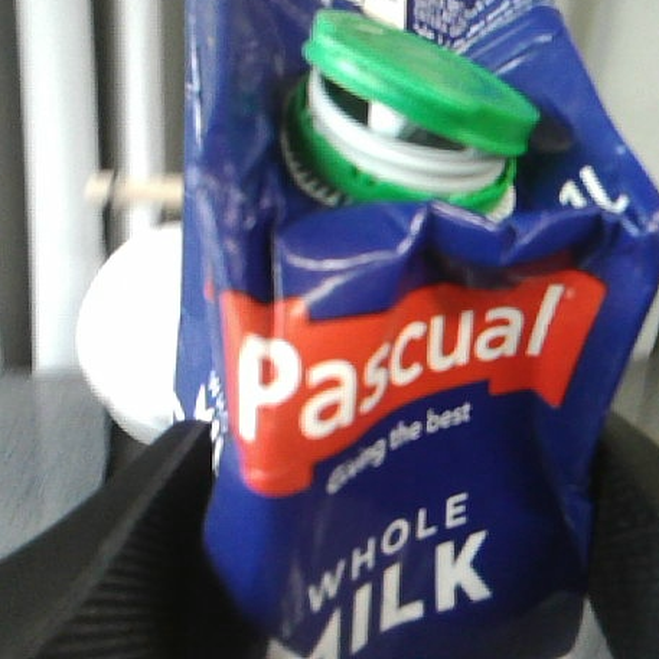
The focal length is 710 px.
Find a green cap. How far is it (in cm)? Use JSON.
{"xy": [453, 97], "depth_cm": 7.9}
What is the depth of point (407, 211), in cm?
7.2
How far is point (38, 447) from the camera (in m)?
0.45
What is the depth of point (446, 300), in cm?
7.7
